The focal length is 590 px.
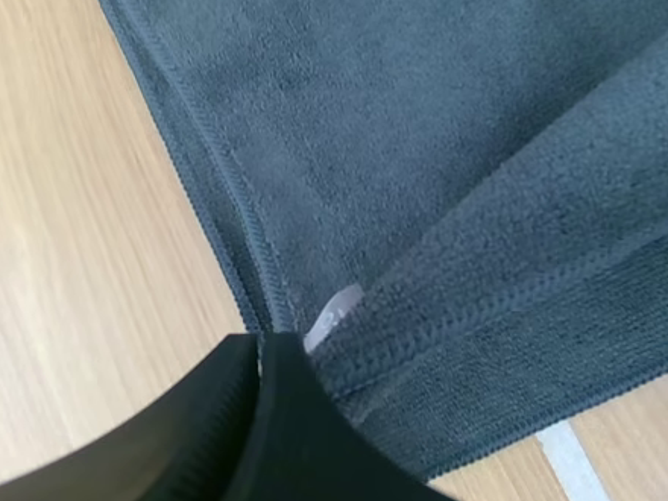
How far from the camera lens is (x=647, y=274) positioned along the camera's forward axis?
7.65 inches

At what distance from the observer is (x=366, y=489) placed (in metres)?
0.062

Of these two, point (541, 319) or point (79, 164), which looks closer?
point (541, 319)

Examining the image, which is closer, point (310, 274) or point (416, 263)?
point (416, 263)

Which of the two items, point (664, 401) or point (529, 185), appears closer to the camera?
point (529, 185)

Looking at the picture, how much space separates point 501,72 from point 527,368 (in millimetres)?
103

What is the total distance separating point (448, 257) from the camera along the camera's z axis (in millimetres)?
162

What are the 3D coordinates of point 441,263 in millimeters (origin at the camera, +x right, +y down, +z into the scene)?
(29, 3, 161)

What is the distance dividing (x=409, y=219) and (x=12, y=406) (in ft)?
0.563

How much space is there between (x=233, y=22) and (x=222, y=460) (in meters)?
0.182

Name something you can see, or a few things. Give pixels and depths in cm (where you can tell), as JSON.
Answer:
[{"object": "towel", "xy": [469, 79], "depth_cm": 20.6}, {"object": "small pale label", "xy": [333, 307]}]

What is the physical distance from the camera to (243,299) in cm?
21.4

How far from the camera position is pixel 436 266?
16.0cm

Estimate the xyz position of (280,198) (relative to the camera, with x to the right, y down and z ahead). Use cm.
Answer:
(-2.0, -1.9, 21.8)

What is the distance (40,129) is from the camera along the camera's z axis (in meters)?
0.235

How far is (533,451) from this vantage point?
8.05 inches

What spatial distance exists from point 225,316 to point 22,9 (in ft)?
0.508

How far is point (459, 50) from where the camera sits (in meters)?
0.207
